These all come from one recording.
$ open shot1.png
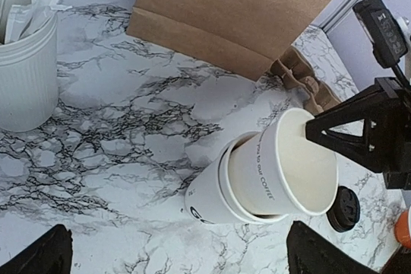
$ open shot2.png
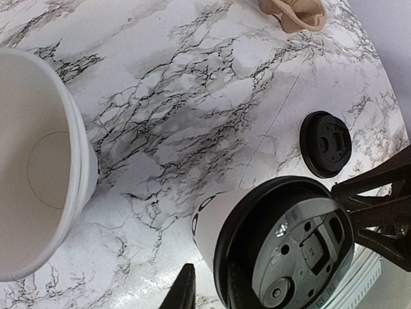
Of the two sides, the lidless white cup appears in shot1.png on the right.
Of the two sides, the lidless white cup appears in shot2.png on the left.
